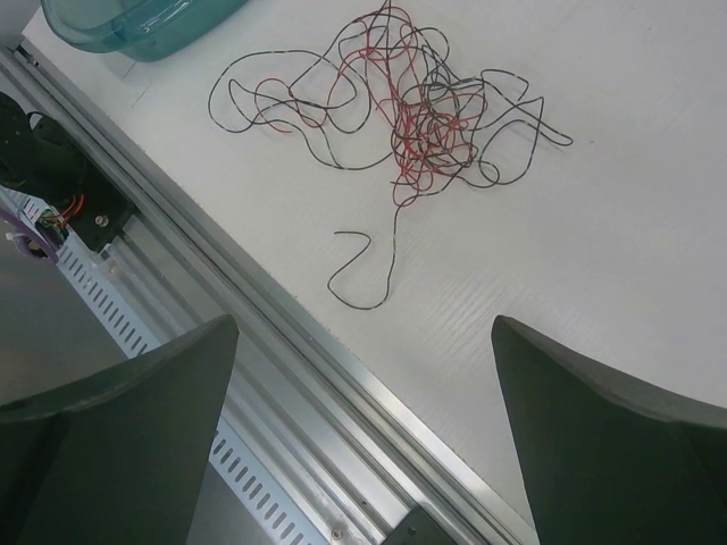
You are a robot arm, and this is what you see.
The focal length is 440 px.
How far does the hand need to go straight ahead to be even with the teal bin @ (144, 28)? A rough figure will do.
37 cm
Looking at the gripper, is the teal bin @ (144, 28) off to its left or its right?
left
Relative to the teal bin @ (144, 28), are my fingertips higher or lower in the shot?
lower
